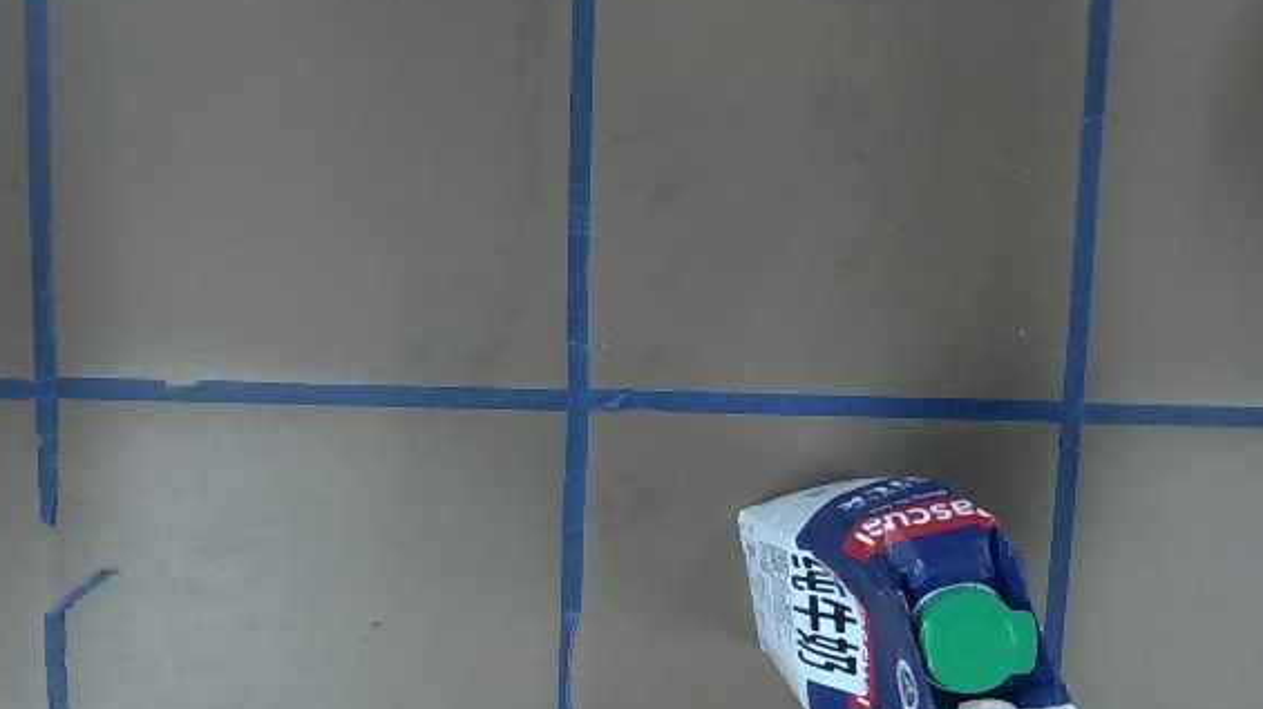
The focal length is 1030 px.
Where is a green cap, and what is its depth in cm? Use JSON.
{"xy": [980, 640], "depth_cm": 31.1}
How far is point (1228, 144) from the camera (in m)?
0.484
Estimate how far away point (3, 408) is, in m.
0.476
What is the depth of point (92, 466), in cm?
48.1
